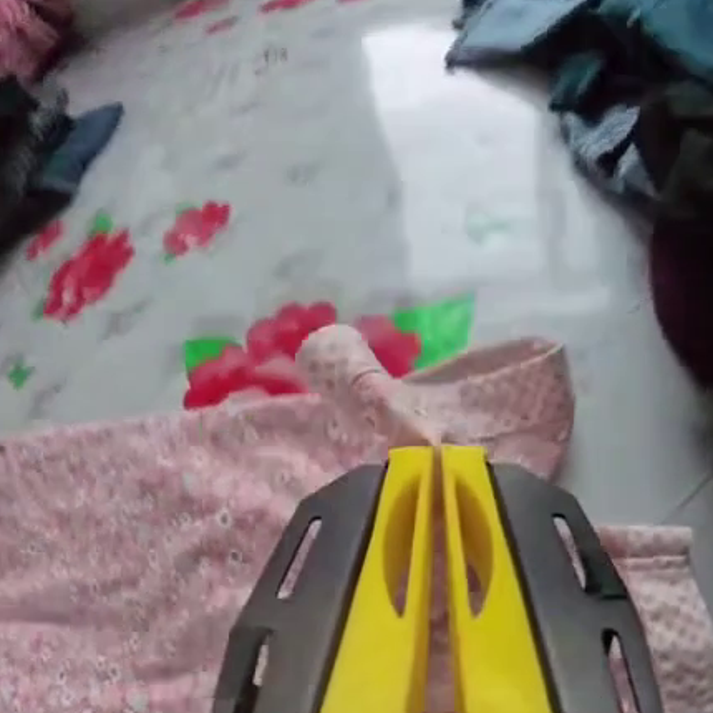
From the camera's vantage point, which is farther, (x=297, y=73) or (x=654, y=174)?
(x=297, y=73)

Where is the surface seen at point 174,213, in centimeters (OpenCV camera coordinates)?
(-21.8, -17.8, 54.1)

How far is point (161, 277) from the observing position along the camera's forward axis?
1.584 ft

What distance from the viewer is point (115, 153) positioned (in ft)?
2.343

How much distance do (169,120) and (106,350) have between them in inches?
18.02

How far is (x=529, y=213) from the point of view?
1.271ft

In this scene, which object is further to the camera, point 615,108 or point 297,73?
point 297,73

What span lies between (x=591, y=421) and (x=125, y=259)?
522 millimetres

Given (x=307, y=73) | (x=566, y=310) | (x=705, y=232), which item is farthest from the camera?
(x=307, y=73)

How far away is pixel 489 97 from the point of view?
0.499 m

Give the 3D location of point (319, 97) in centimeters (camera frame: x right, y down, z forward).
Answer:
(-5.6, -35.1, 59.2)

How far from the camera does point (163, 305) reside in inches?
18.01

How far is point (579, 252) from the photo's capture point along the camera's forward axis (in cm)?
35.2

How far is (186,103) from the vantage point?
722 mm

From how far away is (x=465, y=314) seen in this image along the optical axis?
1.143 feet

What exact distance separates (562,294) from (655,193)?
0.348ft

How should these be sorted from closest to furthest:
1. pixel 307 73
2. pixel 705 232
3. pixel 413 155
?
pixel 705 232
pixel 413 155
pixel 307 73

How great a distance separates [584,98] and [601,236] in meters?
0.170

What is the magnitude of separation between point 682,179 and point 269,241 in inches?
13.95

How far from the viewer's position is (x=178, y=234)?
0.515 meters

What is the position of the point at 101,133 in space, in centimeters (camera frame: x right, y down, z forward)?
(-45.5, -41.5, 74.3)

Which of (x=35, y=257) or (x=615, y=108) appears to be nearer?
(x=615, y=108)

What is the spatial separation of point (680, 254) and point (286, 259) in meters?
0.330
